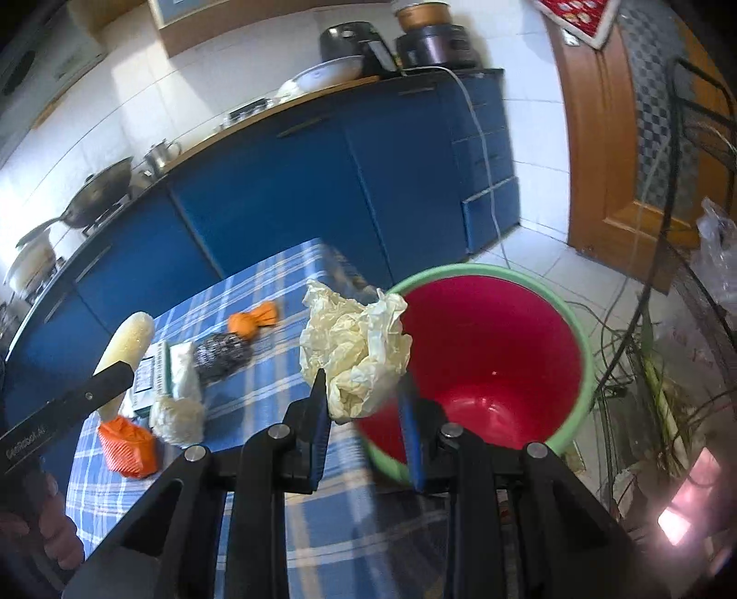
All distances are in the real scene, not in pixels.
The estimated distance from pixel 371,508 to pixel 582,354 is 209 millimetres.
The estimated depth of pixel 371,508 from the camera is 143 millimetres.
Pixel 582,354 lies at roughly 190 millimetres from the camera.
The camera is separated from pixel 343,399 by 101 millimetres.
Along the camera's viewing axis, pixel 226,414 is 238 millimetres out.
The photo places pixel 501,425 at a depth of 382 millimetres.
The photo places pixel 352,469 at a depth of 167 millimetres.
